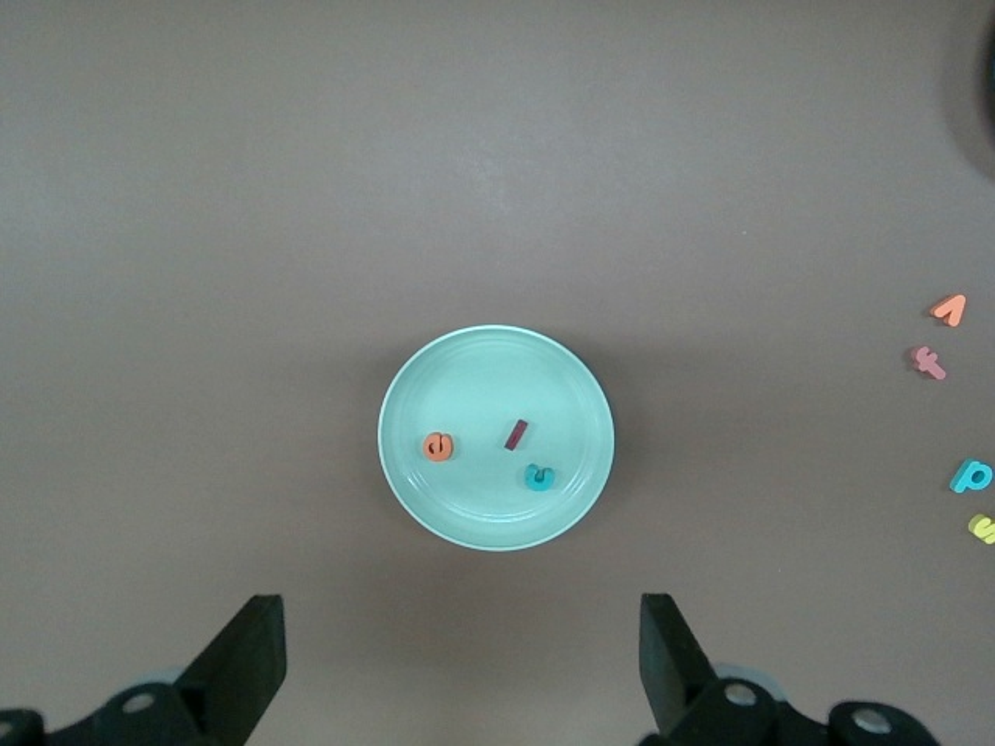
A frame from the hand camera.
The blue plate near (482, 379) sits 35.5 centimeters from the gripper's fingertips.
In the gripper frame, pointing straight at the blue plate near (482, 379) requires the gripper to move up.
